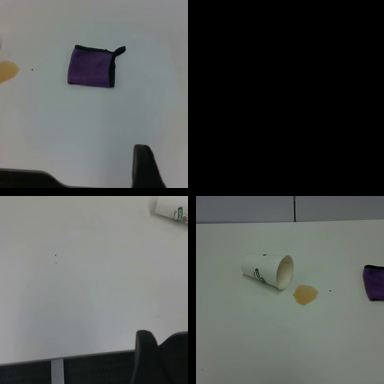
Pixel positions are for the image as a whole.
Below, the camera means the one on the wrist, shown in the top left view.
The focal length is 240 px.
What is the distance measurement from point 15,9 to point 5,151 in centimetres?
43.7

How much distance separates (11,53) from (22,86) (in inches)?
4.40

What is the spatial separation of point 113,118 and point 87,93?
8.7 cm

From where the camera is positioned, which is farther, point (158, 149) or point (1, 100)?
point (1, 100)

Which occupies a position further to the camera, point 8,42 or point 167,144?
point 8,42

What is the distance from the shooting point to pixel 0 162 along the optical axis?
1.545 ft

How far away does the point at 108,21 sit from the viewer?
0.692 m

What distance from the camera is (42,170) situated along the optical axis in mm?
464

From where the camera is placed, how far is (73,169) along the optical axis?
46.6 cm

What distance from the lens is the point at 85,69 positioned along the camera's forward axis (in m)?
0.584

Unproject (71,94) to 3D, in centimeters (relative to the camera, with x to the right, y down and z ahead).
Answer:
(-5.3, 0.0, 55.9)

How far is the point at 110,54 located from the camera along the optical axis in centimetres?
61.8

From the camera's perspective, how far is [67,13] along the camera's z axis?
2.322 feet

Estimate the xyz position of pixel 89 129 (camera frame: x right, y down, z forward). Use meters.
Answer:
(-0.009, 0.077, 0.511)

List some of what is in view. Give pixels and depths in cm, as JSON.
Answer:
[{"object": "rag", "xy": [91, 66], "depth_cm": 59.0}, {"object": "stain", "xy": [5, 71], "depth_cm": 59.1}]

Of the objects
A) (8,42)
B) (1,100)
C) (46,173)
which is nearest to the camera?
(46,173)

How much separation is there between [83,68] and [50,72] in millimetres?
83

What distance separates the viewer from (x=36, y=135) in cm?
50.2
